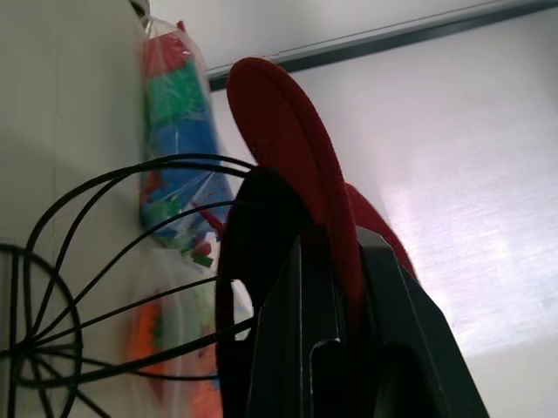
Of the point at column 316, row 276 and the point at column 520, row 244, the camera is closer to the point at column 316, row 276.
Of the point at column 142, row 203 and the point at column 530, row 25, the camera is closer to the point at column 142, row 203.
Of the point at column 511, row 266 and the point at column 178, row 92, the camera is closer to the point at column 178, row 92.
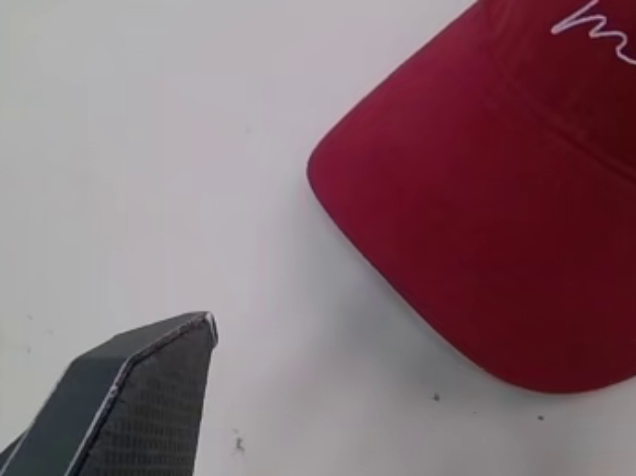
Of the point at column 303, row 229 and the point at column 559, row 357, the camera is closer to the point at column 559, row 357.
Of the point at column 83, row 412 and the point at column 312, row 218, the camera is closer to the point at column 83, row 412.
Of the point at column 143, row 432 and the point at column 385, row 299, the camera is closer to the point at column 143, row 432.
